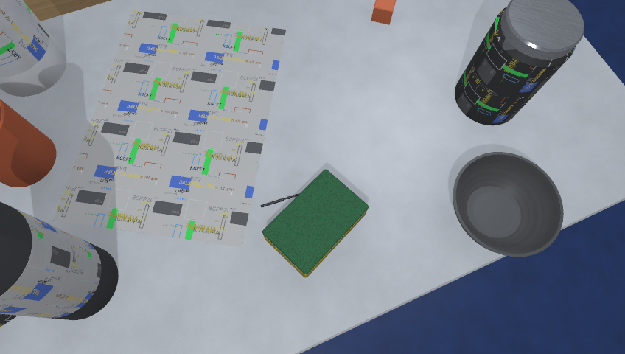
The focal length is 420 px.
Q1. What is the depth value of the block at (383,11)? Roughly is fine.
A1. 55 cm

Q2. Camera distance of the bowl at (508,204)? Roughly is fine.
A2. 47 cm

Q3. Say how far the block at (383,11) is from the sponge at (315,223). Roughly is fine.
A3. 30 cm

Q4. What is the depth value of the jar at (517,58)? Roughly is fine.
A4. 40 cm

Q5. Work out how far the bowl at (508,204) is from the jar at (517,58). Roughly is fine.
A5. 16 cm

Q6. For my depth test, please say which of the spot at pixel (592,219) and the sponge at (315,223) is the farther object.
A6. the spot at pixel (592,219)

